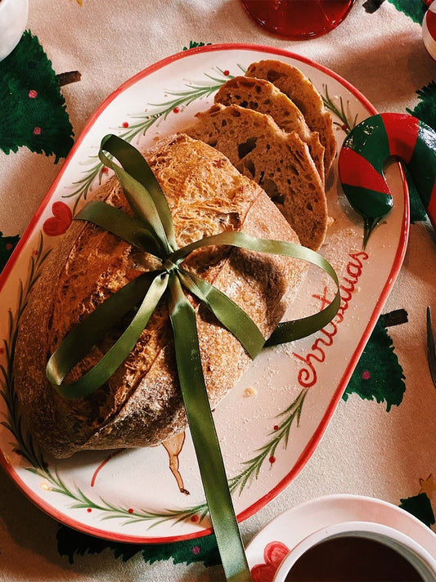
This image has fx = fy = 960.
**Checking: how far is the green satin ribbon at (181,318) from my camera right now in centimeters? Roughly is fine.**
58

**What is the true 3D distance from the spot at (43,213) to the green satin ribbon at (181,318) in centimeters? Roughly is fine.**
15

**Depth reading at the spot at (132,176) in centimeters? Roughly is fine.**
61

